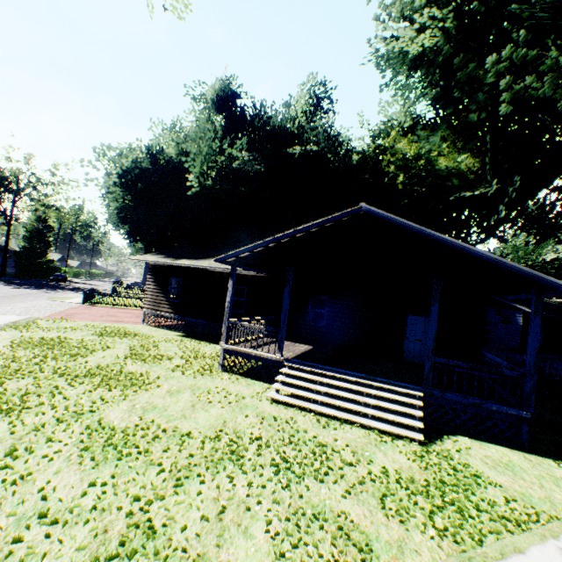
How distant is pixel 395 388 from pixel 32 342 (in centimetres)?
1435

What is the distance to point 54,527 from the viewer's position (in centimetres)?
372

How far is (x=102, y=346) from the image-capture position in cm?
1288

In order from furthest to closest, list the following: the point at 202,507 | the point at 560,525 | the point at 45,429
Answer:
the point at 45,429, the point at 560,525, the point at 202,507

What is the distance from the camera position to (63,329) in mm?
15141

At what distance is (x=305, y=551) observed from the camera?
384cm

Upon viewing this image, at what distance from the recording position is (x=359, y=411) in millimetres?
9039

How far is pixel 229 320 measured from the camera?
11633mm

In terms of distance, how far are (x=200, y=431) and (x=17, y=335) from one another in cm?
1193

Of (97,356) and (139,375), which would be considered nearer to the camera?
(139,375)

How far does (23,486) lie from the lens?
431cm

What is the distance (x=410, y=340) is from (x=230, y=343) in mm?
8504

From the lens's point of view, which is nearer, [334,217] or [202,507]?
[202,507]

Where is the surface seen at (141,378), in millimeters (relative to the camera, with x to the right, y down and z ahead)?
(-4601, 3237, 9289)

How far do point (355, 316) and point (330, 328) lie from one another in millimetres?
1448

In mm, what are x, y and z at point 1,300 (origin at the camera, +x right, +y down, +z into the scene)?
(-22130, 1563, 22234)

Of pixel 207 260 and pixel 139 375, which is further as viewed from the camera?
pixel 207 260

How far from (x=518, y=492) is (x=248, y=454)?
5.65m

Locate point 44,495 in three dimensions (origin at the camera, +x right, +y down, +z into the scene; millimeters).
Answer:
(-3474, 3152, 4125)

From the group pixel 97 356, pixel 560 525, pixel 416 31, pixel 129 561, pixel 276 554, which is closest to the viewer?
pixel 129 561

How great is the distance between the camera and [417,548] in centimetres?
412

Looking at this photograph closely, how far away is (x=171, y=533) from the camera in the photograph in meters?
3.85

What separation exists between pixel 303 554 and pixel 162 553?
1825 millimetres
